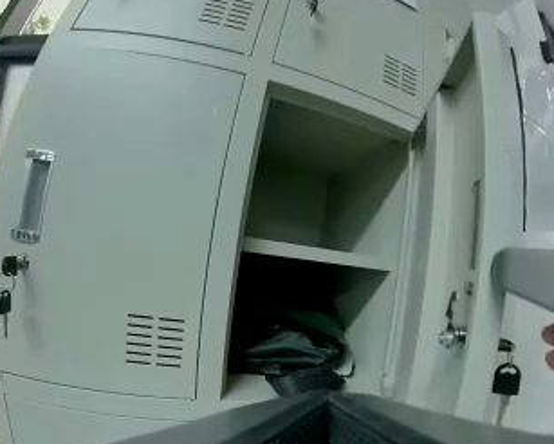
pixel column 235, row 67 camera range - 356 millimeters
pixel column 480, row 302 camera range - 133 millimeters
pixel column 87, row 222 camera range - 298 millimeters
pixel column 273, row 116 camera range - 453 millimeters
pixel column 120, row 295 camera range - 297 millimeters
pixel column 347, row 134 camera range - 472 millimeters
